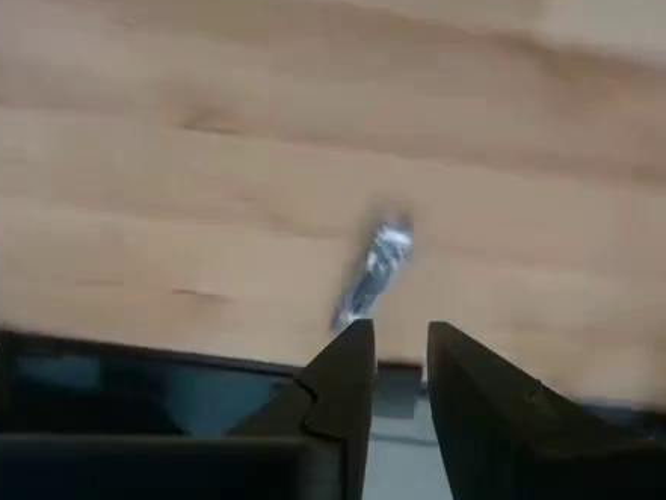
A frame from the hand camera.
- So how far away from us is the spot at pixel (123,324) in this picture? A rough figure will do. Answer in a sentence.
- The spot at pixel (123,324) appears at a camera distance of 0.28 meters.
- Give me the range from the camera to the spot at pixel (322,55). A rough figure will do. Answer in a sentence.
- The spot at pixel (322,55) has a depth from the camera of 0.16 meters.
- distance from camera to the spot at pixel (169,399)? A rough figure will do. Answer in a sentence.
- Measured from the camera, the spot at pixel (169,399) is 0.31 meters away.
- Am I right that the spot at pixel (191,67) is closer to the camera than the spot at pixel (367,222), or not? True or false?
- true
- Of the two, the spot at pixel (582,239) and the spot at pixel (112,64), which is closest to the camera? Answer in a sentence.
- In the comparison between the spot at pixel (582,239) and the spot at pixel (112,64), the closer to the camera is the spot at pixel (112,64).
